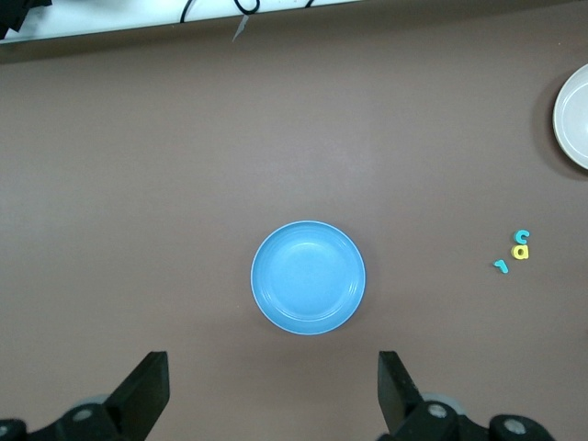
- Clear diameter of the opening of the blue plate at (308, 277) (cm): 18
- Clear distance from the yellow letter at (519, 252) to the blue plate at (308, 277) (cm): 26
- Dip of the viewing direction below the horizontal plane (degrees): 87
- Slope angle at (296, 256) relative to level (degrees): 1
